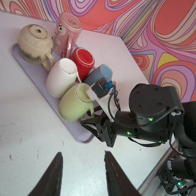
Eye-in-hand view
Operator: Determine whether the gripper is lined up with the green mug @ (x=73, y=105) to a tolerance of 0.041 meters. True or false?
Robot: False.
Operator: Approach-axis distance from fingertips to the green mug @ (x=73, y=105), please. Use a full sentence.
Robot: For the fingertips to be even with the green mug @ (x=73, y=105), the arm must advance 18.0 centimeters.
